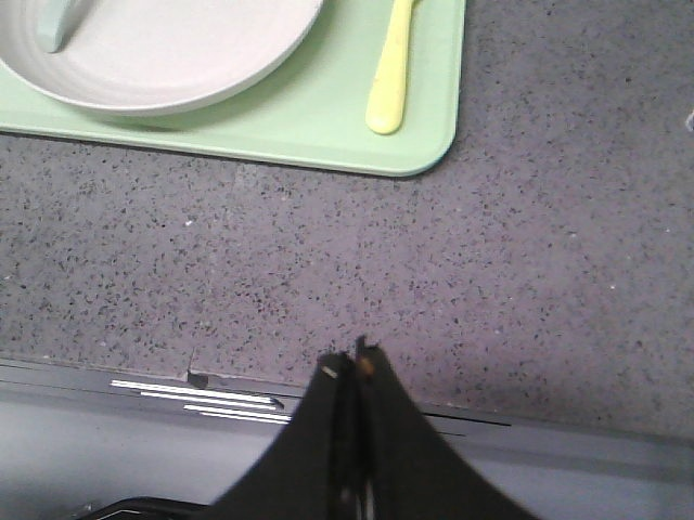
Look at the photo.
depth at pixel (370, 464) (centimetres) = 8.0
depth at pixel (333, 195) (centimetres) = 31.2
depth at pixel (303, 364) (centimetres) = 27.6
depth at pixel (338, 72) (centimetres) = 34.4
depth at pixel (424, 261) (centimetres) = 29.5
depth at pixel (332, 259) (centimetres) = 29.7
